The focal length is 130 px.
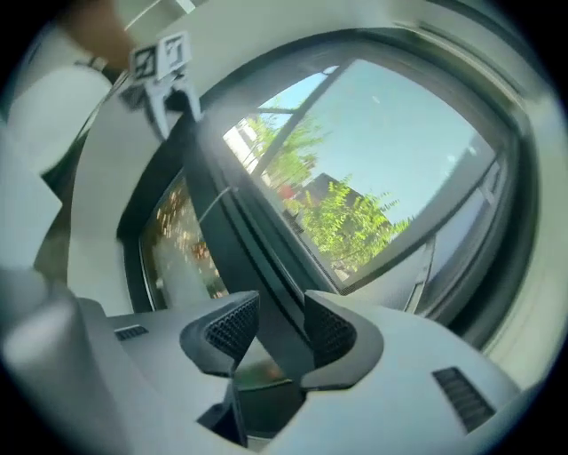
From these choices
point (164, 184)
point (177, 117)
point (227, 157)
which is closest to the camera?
point (227, 157)

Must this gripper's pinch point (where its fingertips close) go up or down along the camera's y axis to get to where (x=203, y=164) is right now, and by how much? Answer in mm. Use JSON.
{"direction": "up", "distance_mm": 180}

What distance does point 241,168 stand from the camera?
0.668ft

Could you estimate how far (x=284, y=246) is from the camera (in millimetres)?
161

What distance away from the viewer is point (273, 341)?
144mm

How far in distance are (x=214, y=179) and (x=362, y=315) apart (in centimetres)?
26.4

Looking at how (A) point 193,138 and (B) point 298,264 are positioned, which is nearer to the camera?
(B) point 298,264

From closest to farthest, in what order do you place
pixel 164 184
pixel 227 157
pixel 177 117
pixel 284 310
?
pixel 284 310, pixel 227 157, pixel 177 117, pixel 164 184

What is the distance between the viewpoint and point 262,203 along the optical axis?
0.179 meters

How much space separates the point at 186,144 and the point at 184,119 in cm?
11.3

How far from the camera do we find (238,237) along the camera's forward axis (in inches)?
7.23

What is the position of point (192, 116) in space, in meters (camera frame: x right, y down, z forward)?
(-0.282, -0.339, 0.301)

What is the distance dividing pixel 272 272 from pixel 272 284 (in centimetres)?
1.5

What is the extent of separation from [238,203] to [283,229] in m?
0.079

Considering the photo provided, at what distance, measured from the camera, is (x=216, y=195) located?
0.212m

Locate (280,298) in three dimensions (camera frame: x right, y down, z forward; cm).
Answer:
(-0.3, 8.5, 14.5)

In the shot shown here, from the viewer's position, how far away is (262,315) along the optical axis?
6.12 inches

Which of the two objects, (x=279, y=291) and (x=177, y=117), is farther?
(x=177, y=117)

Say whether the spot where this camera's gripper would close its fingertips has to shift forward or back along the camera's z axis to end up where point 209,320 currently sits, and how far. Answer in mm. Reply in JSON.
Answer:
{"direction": "back", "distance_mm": 47}

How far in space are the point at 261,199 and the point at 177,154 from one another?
455 mm

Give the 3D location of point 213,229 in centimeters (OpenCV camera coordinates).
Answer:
(-11.3, 0.7, 20.5)

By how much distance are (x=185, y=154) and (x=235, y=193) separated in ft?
0.870

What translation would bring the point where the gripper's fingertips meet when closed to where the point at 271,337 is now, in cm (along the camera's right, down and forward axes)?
(-0.8, 9.4, 4.0)

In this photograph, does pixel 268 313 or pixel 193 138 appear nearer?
pixel 268 313

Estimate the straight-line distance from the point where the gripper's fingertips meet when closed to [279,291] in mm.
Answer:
47

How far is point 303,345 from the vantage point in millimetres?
130

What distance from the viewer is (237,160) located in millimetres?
211
